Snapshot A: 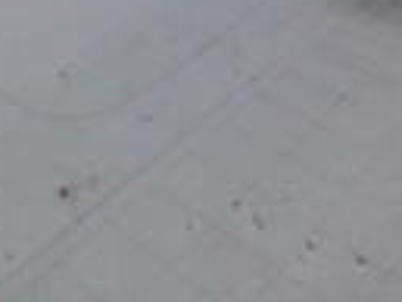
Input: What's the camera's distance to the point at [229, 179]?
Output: 8.6 inches
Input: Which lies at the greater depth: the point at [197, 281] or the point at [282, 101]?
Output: The point at [282, 101]
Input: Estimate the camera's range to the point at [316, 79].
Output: 10.1 inches
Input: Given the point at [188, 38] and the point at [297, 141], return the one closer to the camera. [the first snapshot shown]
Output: The point at [297, 141]
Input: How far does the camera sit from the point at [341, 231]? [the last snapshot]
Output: 8.1 inches
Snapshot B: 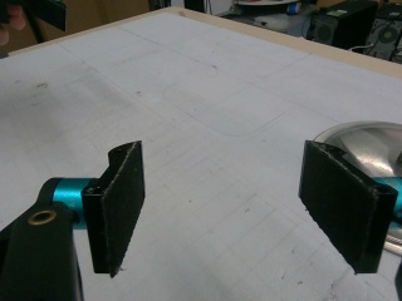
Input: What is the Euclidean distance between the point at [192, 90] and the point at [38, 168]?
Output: 7.7 inches
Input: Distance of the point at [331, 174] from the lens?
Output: 3.3 inches
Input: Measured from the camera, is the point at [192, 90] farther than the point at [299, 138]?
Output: Yes
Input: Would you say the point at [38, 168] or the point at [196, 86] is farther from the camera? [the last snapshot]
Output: The point at [196, 86]
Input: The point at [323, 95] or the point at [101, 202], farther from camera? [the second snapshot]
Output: The point at [323, 95]
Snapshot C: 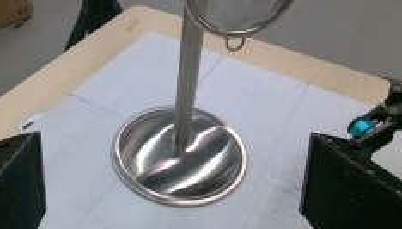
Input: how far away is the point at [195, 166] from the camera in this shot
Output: 15.4 inches
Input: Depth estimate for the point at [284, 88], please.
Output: 20.7 inches
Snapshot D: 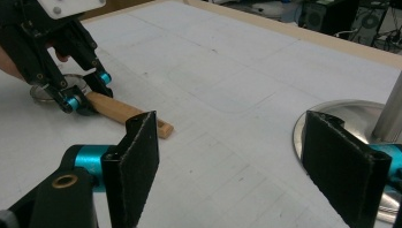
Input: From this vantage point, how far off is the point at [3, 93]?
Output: 13.9 inches
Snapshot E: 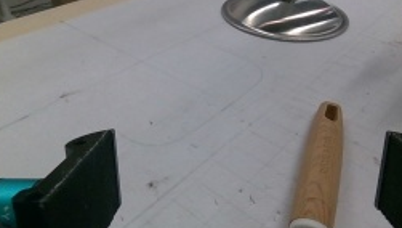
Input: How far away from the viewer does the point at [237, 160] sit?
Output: 8.8 inches
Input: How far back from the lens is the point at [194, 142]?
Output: 9.3 inches
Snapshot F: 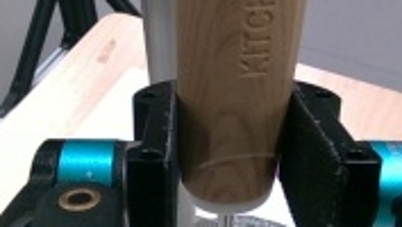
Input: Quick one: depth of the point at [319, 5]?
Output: 66.1 inches
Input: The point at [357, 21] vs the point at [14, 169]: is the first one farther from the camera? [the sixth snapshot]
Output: Yes
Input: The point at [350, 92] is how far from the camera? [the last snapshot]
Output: 21.3 inches
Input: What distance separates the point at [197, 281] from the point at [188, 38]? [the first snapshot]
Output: 4.5 inches
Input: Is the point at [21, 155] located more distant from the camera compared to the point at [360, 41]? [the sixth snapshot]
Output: No
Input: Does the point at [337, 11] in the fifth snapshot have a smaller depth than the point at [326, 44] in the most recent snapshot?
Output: Yes
